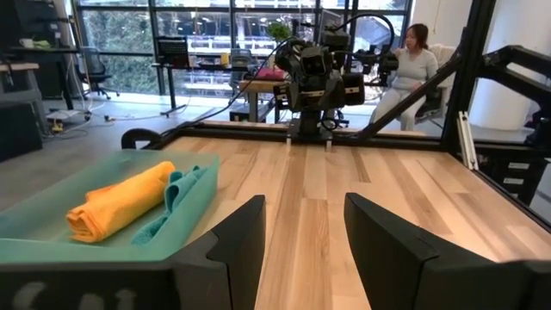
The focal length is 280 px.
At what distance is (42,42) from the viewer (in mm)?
3570

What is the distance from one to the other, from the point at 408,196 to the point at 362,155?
0.204m

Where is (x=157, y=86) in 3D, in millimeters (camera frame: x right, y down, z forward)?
(-1847, -1098, 4271)

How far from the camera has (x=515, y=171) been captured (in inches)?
29.17

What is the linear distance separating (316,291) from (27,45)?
466.5 centimetres

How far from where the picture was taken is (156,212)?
0.431 meters

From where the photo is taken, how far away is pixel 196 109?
4.092m

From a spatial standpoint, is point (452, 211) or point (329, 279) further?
point (452, 211)

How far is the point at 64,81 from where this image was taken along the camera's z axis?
382.1cm

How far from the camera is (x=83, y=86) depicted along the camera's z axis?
164.17 inches

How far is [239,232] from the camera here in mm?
72

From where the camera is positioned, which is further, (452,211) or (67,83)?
(67,83)

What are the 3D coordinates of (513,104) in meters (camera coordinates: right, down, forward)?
(2.956, -0.669, 3.460)

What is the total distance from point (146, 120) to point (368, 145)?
3589 mm

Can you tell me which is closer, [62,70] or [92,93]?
[62,70]

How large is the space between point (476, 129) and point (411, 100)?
365.8cm

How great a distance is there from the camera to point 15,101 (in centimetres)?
285.7

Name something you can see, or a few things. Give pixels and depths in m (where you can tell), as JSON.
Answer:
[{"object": "basket", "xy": [52, 218], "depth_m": 0.380}, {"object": "seated person", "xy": [413, 70]}]
